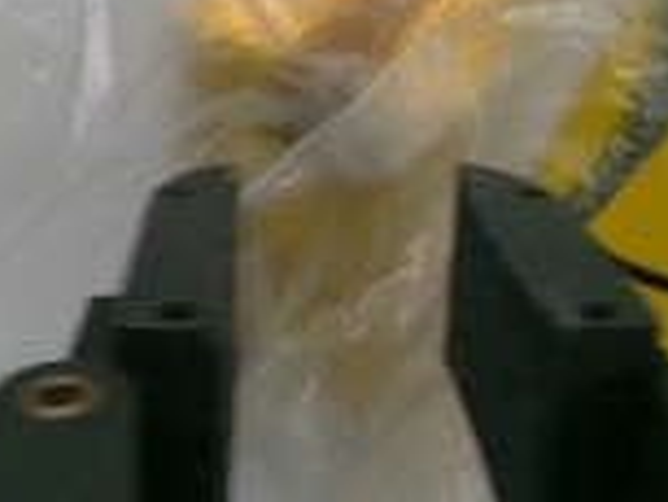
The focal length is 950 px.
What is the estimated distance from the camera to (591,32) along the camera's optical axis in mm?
141

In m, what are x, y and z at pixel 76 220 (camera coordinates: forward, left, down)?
(0.227, 0.063, -0.008)

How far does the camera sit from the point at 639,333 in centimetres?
7.4

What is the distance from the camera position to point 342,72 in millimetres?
139

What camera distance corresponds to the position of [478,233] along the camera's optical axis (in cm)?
9.2

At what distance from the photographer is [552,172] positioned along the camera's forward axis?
0.13 metres

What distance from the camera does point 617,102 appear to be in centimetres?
13.6

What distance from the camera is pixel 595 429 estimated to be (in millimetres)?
75

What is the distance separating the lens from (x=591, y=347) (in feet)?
0.24

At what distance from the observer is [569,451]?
7.6cm
